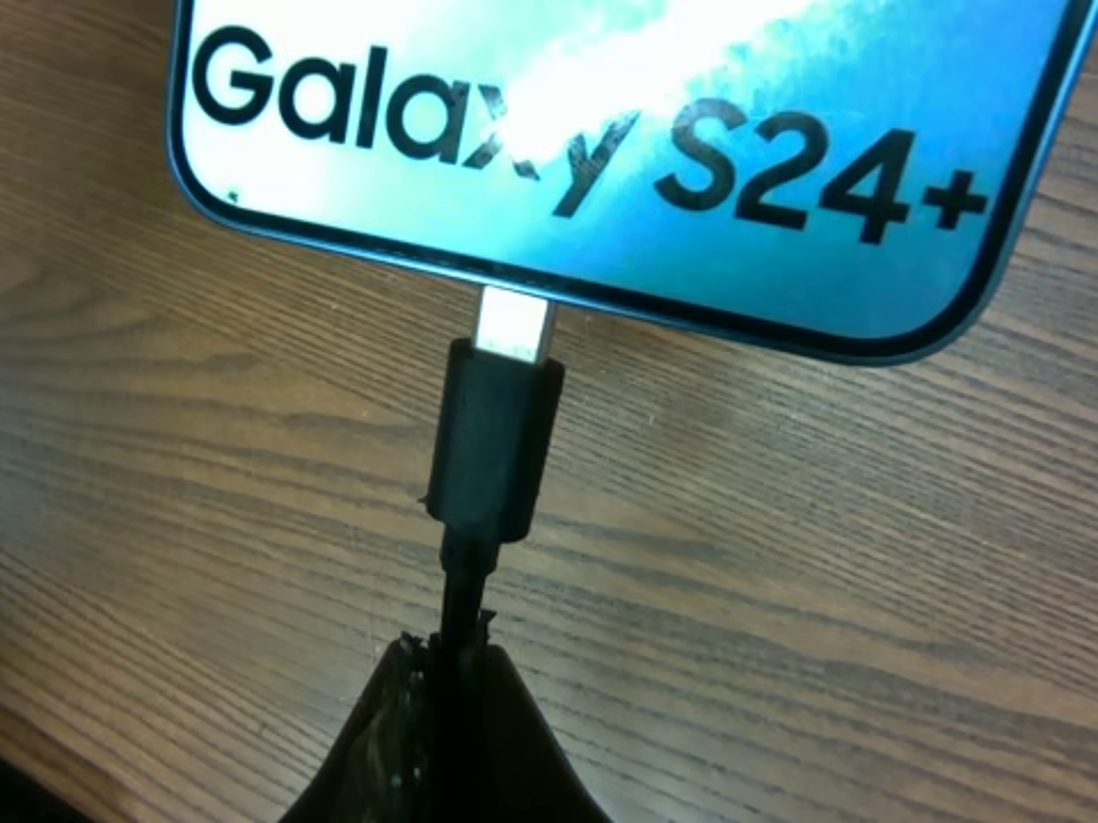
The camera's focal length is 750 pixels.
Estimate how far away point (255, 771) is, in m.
0.28
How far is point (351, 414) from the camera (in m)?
0.27
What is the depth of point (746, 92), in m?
0.06
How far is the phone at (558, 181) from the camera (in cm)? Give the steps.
Actual span ≈ 7.2 cm
Edges: (181, 181), (1035, 181)
Span in pixels = 1035 - 181 = 854 px
Distance = focal length · actual span / span in pixels = 750 · 7.2 / 854 = 6.3 cm
